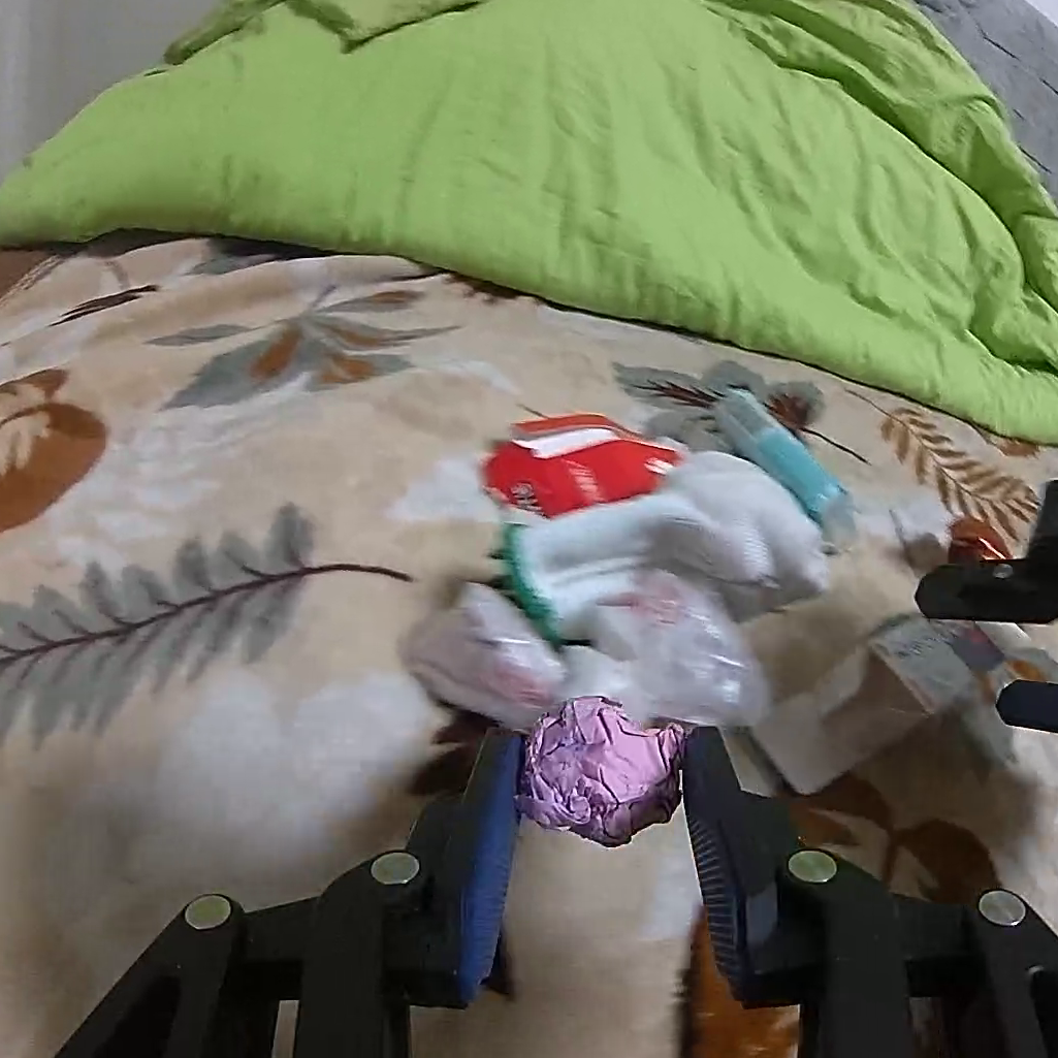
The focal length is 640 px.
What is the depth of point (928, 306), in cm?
51.8
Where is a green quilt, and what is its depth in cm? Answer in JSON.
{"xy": [608, 154], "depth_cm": 38.3}
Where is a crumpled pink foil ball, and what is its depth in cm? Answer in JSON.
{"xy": [598, 768], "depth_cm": 10.9}
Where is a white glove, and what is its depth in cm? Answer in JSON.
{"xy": [691, 546], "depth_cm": 17.8}
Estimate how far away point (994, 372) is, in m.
0.492
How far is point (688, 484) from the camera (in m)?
0.183
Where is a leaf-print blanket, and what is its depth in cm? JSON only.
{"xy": [92, 722], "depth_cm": 13.6}
